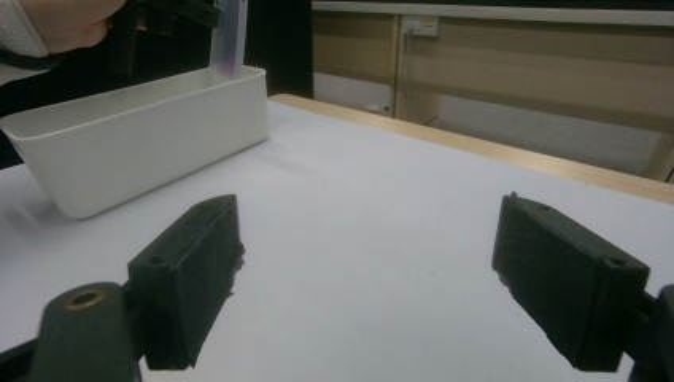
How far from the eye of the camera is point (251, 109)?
1.510 feet

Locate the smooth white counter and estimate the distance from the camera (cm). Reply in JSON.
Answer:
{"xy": [382, 209], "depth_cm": 35.3}

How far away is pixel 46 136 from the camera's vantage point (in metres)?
0.298

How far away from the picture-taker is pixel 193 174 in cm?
42.2

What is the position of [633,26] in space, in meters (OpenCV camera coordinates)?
(1.131, -0.626, 1.309)

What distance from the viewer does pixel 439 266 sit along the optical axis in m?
0.285

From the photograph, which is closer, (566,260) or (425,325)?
(566,260)

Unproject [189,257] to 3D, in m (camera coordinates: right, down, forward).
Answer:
(-0.028, 0.013, 0.066)

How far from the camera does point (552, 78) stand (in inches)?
60.59

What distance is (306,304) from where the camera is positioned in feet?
0.840

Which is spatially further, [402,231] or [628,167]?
[628,167]

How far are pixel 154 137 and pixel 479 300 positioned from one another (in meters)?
0.349

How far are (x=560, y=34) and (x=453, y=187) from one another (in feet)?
4.881

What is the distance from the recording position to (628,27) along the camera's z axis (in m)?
1.317

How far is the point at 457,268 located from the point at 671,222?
8.73 inches

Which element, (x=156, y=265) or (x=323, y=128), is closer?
(x=156, y=265)

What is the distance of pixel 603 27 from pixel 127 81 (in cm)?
172.6

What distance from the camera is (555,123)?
208.7 cm
